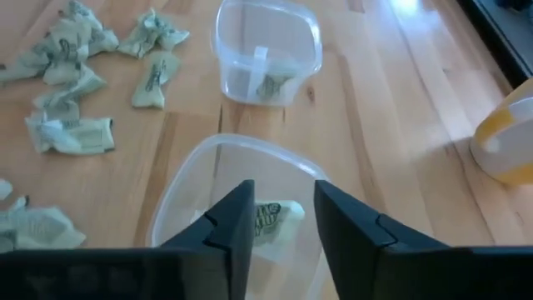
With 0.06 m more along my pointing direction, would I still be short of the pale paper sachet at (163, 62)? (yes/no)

Yes

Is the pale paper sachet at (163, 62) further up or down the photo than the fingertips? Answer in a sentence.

In the photo, the pale paper sachet at (163, 62) appears further up.

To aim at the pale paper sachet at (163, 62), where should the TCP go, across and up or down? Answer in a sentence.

Adjust 0.099 m left and 0.043 m up.

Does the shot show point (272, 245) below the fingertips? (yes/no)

Yes.

